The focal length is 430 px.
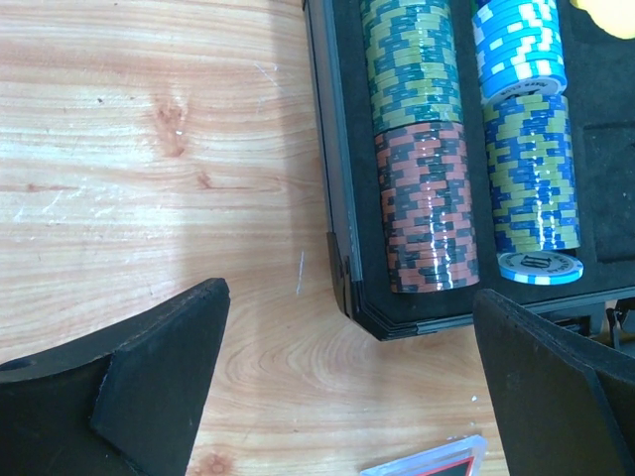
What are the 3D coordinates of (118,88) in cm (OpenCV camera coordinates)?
(-9.5, -7.2, 21.4)

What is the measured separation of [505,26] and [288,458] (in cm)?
22.9

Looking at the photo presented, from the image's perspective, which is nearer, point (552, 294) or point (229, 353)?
point (552, 294)

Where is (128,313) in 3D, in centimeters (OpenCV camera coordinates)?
(-9.0, 3.6, 21.1)

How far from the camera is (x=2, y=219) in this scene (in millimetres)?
205

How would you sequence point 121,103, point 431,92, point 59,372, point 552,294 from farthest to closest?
1. point 121,103
2. point 552,294
3. point 431,92
4. point 59,372

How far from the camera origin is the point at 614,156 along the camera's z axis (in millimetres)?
211

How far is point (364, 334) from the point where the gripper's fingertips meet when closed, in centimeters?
8.7

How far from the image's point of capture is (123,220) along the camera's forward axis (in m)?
0.212

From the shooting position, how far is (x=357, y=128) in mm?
179

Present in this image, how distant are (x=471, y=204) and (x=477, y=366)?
0.111 m

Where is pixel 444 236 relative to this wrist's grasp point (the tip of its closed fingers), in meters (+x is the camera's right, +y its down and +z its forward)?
(0.039, -0.021, 0.018)

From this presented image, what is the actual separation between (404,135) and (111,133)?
14.0cm

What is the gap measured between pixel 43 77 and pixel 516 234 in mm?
228

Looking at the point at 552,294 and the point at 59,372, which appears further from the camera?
the point at 552,294

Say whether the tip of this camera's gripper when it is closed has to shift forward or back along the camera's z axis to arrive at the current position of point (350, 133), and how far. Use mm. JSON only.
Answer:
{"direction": "forward", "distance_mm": 30}

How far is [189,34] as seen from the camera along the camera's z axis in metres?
0.220

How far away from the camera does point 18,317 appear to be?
20.4cm

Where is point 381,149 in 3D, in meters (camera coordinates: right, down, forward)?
(0.027, -0.037, 0.176)

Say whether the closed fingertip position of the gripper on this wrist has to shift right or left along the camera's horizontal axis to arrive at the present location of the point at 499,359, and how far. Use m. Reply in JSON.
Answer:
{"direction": "right", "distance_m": 0.041}

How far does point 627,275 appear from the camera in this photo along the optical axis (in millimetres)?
195

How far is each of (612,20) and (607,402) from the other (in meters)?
0.227

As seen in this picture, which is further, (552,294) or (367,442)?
(367,442)

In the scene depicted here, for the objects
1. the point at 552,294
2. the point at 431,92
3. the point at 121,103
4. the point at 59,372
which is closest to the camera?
the point at 59,372

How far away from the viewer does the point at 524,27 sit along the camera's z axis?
173 millimetres

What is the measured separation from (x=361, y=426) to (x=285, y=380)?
0.049 metres

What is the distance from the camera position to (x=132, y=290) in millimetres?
212
